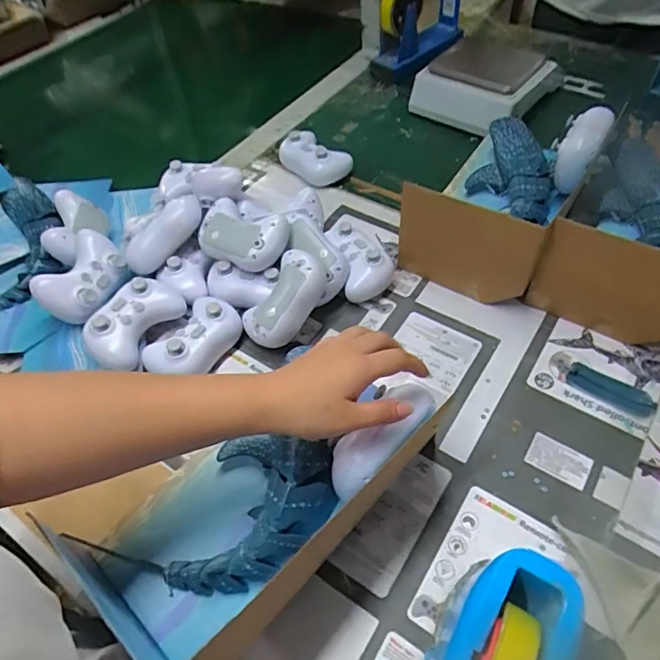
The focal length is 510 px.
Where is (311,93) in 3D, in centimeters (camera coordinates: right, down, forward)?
(-3.6, -46.7, 101.3)

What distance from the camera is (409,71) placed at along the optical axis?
972 mm

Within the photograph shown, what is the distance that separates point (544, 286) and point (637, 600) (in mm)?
316

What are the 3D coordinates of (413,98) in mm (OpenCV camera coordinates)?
(144, -402, 892)

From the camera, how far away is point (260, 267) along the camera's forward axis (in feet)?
1.930

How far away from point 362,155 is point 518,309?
14.70 inches

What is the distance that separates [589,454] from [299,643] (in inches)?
12.37

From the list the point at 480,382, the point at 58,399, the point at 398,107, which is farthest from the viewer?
the point at 398,107

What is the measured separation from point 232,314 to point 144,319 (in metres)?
0.096

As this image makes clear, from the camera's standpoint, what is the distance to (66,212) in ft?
2.201

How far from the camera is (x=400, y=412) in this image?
369 millimetres

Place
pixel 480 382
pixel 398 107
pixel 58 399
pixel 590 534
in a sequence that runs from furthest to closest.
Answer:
pixel 398 107, pixel 480 382, pixel 590 534, pixel 58 399

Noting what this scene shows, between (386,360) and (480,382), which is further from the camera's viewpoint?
(480,382)

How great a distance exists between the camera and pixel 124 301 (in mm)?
560

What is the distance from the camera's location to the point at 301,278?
0.548m

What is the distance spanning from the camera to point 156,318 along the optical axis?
1.913ft

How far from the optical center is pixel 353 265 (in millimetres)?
619

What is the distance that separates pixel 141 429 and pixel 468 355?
1.215ft

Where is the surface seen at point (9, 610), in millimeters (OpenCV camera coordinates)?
(-118, 103, 188)

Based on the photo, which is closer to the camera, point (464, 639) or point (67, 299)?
point (464, 639)

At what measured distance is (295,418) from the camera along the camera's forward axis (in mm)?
350

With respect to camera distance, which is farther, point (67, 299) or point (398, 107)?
point (398, 107)

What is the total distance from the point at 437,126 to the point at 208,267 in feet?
1.600
